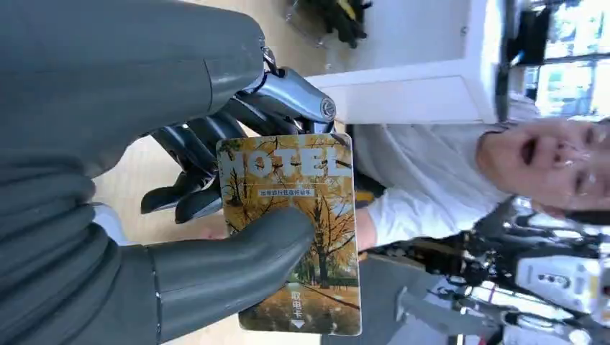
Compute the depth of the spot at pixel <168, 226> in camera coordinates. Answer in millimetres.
320 mm
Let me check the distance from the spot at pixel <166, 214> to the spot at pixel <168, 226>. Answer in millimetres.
13 mm
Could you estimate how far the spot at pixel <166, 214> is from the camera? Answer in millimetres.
318 mm
